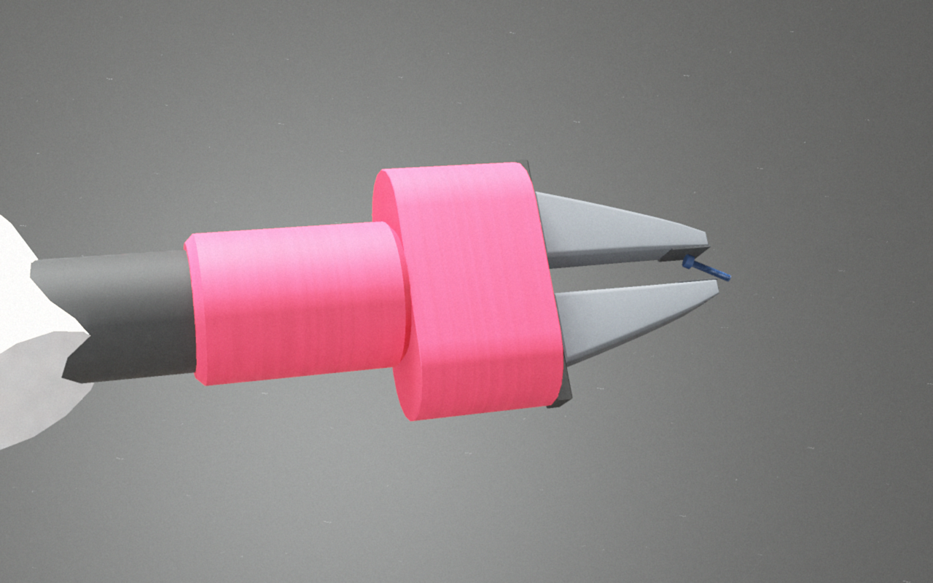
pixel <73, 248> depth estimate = 148.5 centimetres.
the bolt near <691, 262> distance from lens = 48.2 centimetres.
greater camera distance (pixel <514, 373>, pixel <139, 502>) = Pixel <139, 502>.
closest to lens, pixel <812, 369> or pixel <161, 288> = Pixel <161, 288>.
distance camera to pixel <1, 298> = 38.4 centimetres.
